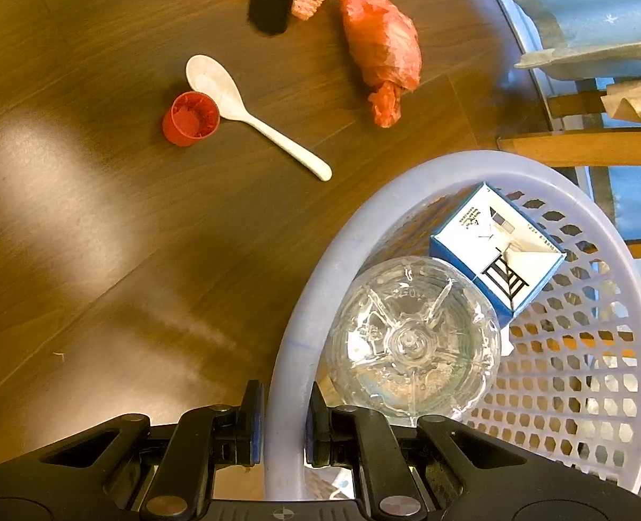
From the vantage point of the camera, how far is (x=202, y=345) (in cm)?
26.8

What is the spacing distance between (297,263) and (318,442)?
235 mm

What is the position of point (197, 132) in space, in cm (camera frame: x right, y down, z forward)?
(-8.3, -9.1, 25.8)

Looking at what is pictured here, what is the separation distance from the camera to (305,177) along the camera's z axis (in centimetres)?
32.4

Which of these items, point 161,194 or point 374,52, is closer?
point 161,194

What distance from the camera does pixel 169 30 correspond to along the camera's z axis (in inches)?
9.74

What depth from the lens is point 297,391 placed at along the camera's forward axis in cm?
10.3

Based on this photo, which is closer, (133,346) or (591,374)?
(591,374)

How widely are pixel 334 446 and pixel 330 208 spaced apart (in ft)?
0.879

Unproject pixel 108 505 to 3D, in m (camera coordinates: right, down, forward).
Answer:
(-0.033, 0.039, 0.048)

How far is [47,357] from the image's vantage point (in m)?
0.199

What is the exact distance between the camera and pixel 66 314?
209 millimetres

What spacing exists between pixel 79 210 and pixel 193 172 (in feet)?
0.275

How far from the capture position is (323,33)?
0.339 m

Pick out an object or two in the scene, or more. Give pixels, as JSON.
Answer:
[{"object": "blue-and-white carton", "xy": [496, 246]}, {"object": "lavender basket", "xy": [295, 332]}, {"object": "clear plastic bottle", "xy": [411, 337]}]

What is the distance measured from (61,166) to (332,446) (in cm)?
22.9

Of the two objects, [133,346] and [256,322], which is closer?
[133,346]

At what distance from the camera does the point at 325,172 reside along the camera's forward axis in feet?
1.088
